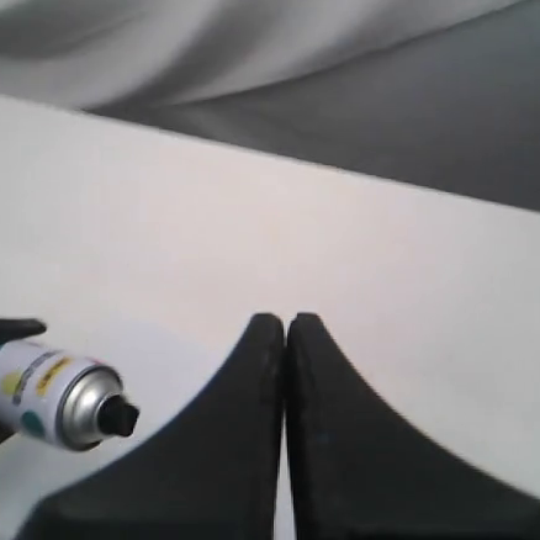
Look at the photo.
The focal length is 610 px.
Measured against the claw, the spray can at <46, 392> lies left.
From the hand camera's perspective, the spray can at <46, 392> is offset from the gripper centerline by 16.4 cm down.
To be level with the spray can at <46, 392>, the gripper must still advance 22.4 cm.
